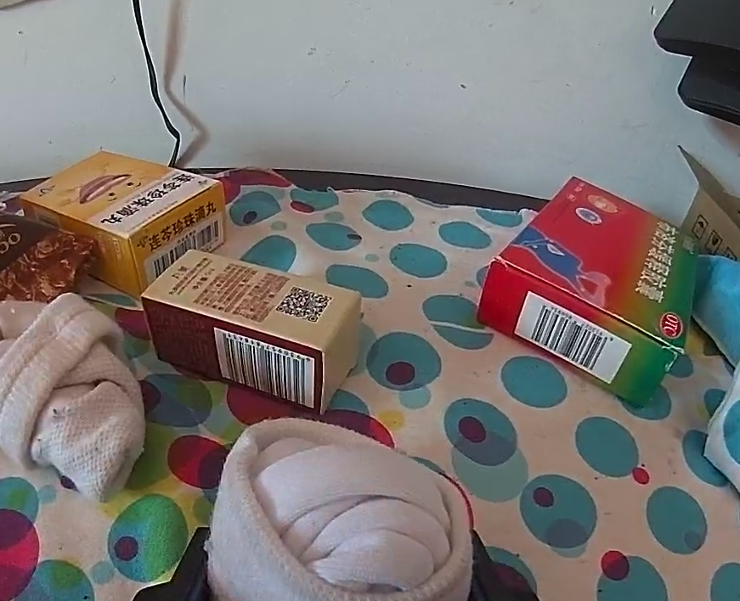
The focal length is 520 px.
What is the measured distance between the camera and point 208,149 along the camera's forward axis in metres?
0.323

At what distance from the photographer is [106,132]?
1.002 ft

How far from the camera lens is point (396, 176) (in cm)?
34.4

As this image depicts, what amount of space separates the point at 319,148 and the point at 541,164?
149 millimetres

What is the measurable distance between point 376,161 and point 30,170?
0.813ft

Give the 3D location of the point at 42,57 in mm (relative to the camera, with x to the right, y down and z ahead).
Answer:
(-203, -171, 262)

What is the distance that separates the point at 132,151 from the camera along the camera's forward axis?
12.49 inches

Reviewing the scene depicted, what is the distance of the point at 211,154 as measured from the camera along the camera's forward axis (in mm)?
325

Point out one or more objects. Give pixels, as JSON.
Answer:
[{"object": "dotted cloth", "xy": [591, 511]}, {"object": "grey-white sock", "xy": [51, 379]}, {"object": "rolled white sock", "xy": [336, 554]}]

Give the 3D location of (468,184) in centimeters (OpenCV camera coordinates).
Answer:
(6.8, -8.1, 34.8)

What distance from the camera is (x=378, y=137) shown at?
325 millimetres

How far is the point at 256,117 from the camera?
1.022ft

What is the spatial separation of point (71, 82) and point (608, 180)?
0.369 m

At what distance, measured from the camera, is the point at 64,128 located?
297mm
